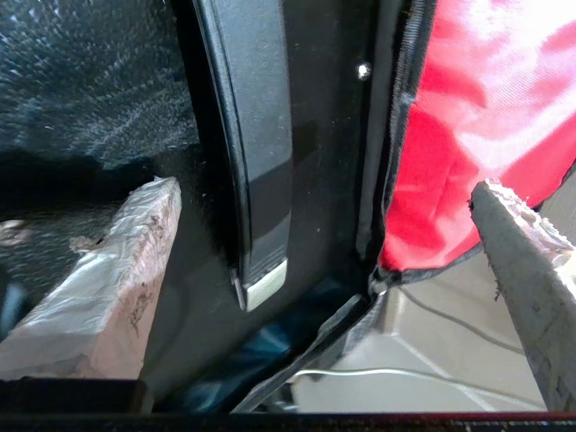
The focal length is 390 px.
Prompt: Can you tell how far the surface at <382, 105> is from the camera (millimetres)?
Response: 196

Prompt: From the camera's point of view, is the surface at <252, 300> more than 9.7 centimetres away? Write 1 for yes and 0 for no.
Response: 1

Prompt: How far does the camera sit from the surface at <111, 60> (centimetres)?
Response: 11

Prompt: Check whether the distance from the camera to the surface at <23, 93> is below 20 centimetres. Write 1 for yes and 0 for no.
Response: 1

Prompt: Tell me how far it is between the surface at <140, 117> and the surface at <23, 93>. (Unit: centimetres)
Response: 3

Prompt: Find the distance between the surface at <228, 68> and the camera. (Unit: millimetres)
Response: 122

